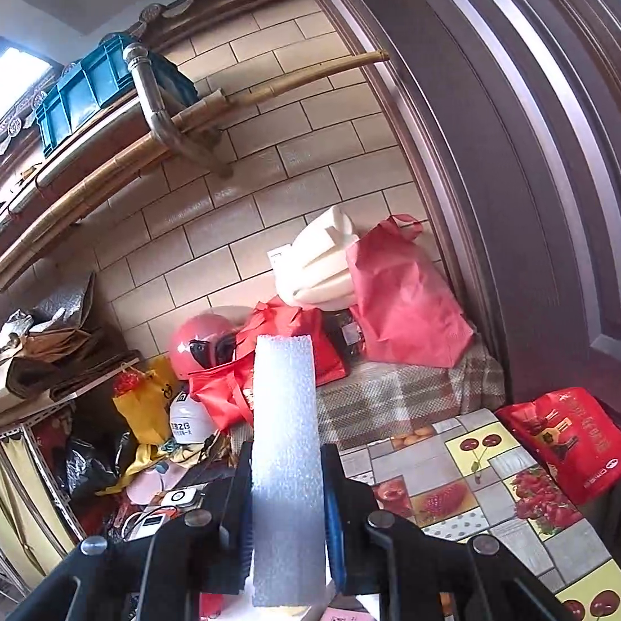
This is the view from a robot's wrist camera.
**If the white foam block located at (288,496) were perfectly sharp in this shot, would any blur on the helmet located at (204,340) come from it being behind the focus or in front of the focus?**
behind the focus

**Which way, right or left, should you tell someone standing in front of the camera and facing it to turn so the helmet is straight ahead?**
right

